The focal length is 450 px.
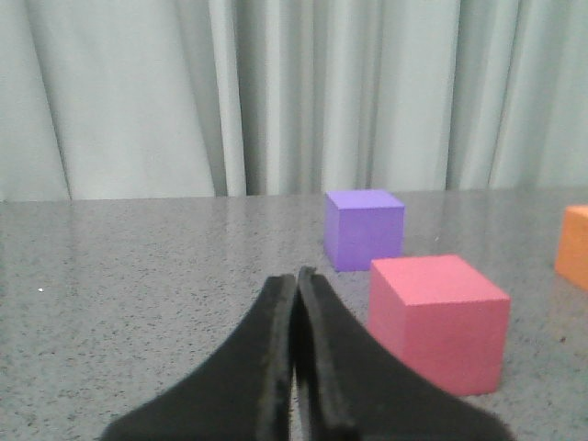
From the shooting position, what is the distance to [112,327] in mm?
319

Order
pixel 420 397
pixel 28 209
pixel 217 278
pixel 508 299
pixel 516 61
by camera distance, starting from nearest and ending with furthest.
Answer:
pixel 420 397
pixel 508 299
pixel 217 278
pixel 28 209
pixel 516 61

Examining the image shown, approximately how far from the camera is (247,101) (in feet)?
2.132

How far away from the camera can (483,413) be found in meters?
0.062

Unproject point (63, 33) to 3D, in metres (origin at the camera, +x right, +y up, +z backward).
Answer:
(-0.293, 0.211, -0.577)

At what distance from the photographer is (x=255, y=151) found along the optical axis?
671mm

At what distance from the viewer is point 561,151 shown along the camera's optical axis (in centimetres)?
73.4

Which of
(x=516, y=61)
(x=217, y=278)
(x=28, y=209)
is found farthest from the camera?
(x=516, y=61)

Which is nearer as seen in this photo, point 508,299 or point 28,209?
point 508,299

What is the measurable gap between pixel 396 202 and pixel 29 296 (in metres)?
0.318

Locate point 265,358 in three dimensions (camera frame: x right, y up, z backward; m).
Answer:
(-0.005, -0.027, -0.076)

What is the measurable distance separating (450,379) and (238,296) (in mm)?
174

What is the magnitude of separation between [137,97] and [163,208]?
0.501 feet

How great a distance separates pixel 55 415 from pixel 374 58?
0.579 m

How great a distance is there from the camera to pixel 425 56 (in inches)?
25.23

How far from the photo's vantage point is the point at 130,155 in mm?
628

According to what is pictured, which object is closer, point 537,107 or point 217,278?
point 217,278

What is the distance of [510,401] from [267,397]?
0.240m

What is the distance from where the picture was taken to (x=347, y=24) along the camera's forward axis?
2.004ft

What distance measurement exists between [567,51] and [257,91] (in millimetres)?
479

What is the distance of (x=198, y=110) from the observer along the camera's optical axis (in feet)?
2.062

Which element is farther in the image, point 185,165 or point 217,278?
point 185,165

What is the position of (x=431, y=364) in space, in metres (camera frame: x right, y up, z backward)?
(0.075, -0.090, -0.248)
